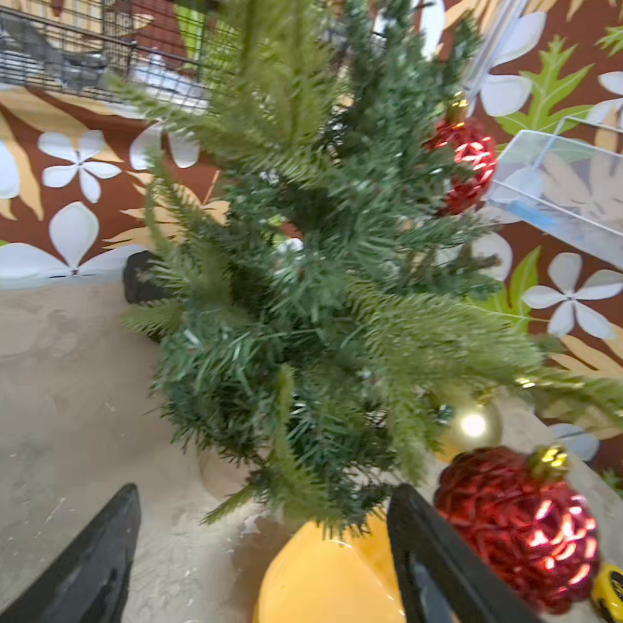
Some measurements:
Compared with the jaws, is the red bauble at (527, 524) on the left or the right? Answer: Right for the red bauble at (527, 524).
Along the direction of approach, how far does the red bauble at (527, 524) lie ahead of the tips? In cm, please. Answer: 1.8 centimeters.
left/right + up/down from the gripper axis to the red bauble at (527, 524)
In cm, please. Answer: It's 9.6 centimeters right and 3.6 centimeters down.
